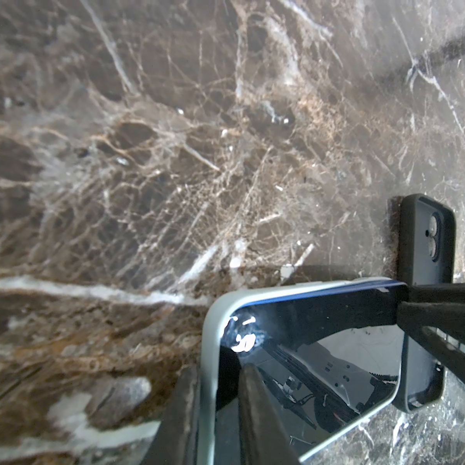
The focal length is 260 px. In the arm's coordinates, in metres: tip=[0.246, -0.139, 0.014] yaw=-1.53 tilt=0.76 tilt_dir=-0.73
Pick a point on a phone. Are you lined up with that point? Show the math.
Phone: at (313, 322)
Spot straight below the gripper: (216, 382)
Offset right in the image ≈ 0.052 m
Offset up in the image ≈ 0.012 m
Image right, in the arm's axes = (cos(yaw), sin(yaw)) = (cos(-1.53), sin(-1.53)) = (0.041, -0.999)
Image up, in the arm's axes = (-sin(yaw), cos(yaw)) = (0.999, 0.041)
Move = offset right × image right + offset up × image up = 0.052 × (0.041, -0.999) + 0.012 × (0.999, 0.041) = (0.014, -0.051) m
Target = tip + move = (0.246, -0.139) + (0.014, -0.051) = (0.260, -0.190) m
Length of the move = √(0.014² + (-0.051)²) = 0.053 m
Lined up (within 0.02 m)? 0.053 ≥ 0.02, so no
